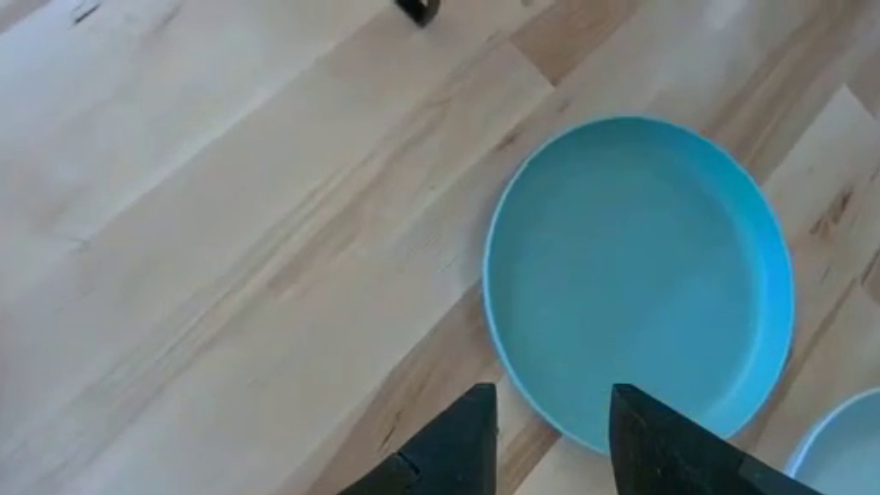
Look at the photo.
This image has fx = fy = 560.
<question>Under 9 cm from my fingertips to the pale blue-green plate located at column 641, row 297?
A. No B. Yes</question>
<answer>A</answer>
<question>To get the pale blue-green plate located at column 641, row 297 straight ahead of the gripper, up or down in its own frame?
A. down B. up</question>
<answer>A</answer>
